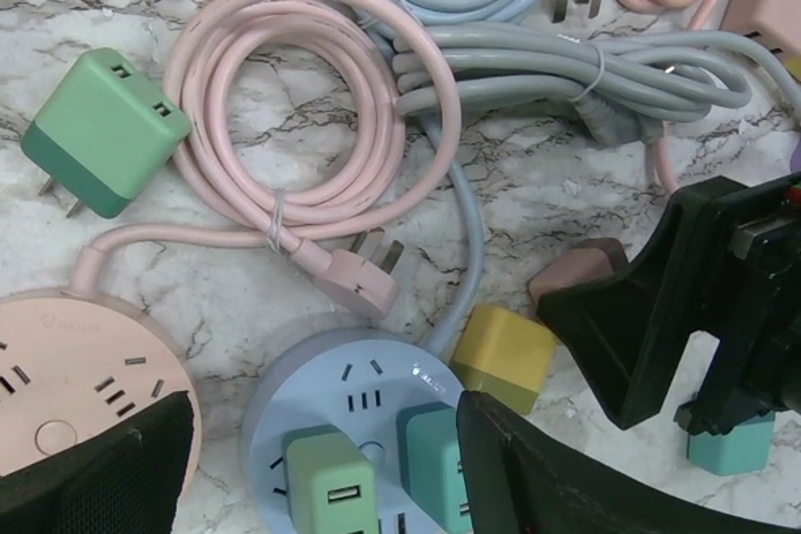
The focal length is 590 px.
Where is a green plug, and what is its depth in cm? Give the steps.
Position in the image: (107, 131)
Edges: (60, 184), (147, 79)
Size in pixels = √((147 - 60)² + (184 - 79)²) = 136 px
Real size ≈ 4.9 cm
Distance = focal length · real size / size in pixels = 590 · 4.9 / 136 = 21.3 cm
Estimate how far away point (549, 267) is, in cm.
30.3
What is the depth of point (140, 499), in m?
0.109
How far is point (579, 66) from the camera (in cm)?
24.1
